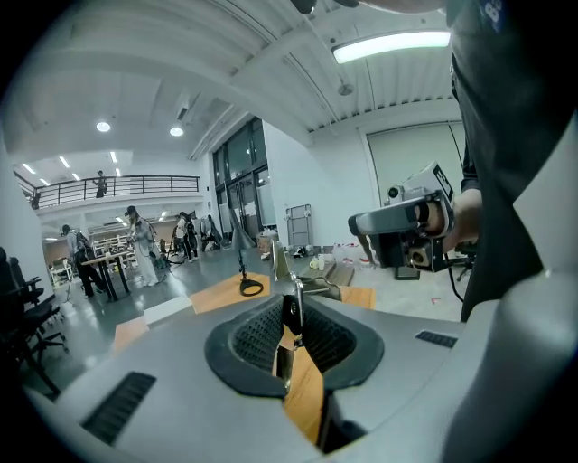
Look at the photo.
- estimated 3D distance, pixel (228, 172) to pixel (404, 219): 5.37 m
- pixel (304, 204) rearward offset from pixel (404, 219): 2.79 m
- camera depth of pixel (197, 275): 2.43 m
